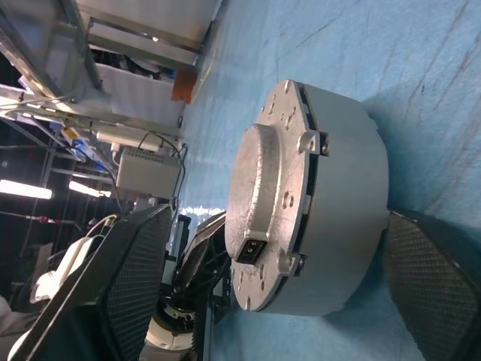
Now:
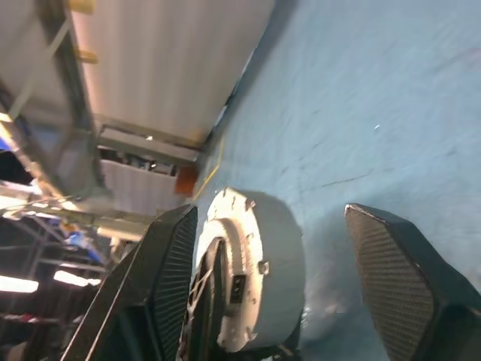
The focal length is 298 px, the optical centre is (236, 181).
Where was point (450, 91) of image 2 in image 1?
out of view
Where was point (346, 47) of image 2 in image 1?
out of view
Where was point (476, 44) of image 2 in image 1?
out of view
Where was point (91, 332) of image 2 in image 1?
on the gripper
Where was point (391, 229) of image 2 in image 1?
on the gripper
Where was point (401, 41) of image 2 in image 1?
out of view
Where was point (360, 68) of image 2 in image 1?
out of view
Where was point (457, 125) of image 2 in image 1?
out of view
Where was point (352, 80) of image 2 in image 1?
out of view
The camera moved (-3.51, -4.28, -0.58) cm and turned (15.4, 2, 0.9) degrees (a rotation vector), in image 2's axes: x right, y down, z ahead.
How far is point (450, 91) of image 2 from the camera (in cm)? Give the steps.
Same point in image 1: out of view, so can't triangulate
Estimated depth ≈ 14.9 cm
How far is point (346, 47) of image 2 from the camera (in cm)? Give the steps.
Same point in image 1: out of view, so can't triangulate
Estimated depth ≈ 25.7 cm
